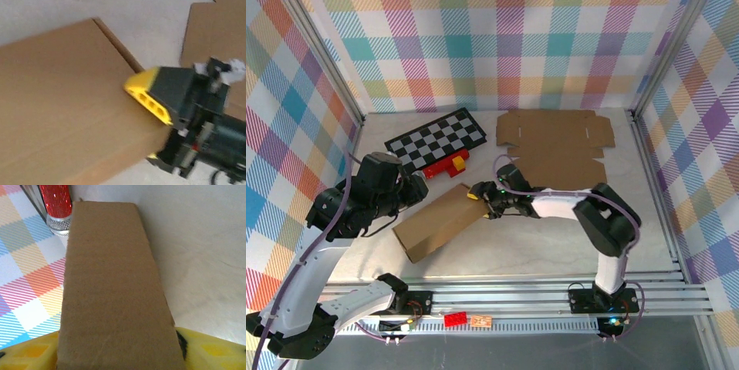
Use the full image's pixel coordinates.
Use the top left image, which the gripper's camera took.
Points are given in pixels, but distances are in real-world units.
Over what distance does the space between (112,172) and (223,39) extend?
1.133ft

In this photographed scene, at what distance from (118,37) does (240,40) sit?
9.62 inches

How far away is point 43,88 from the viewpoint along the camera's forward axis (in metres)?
0.308

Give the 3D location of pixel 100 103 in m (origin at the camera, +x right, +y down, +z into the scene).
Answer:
(-0.023, 0.011, 0.314)

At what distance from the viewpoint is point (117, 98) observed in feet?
1.063

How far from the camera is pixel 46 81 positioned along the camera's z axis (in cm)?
31.4

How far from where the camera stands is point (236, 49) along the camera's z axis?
0.563 m

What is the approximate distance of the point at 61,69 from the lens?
0.327m

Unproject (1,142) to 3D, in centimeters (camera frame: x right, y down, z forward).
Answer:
(-10.4, 4.3, 26.5)

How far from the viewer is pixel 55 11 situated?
405mm

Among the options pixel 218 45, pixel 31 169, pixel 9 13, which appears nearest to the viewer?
pixel 31 169

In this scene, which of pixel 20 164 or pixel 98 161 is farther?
pixel 98 161

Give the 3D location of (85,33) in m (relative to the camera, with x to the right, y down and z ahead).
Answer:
(-0.044, -0.069, 0.368)

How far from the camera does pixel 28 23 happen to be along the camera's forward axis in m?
0.386

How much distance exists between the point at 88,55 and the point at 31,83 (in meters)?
0.073

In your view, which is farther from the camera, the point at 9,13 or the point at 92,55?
the point at 9,13

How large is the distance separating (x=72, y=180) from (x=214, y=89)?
0.525 feet

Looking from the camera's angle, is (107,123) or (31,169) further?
(107,123)

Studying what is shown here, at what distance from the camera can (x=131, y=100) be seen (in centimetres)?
32.6

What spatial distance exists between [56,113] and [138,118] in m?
0.080

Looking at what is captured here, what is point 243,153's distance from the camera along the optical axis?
311mm

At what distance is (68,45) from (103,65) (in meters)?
0.046

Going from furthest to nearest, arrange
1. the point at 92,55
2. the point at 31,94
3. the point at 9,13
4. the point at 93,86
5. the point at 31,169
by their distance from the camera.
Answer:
the point at 9,13, the point at 92,55, the point at 93,86, the point at 31,94, the point at 31,169
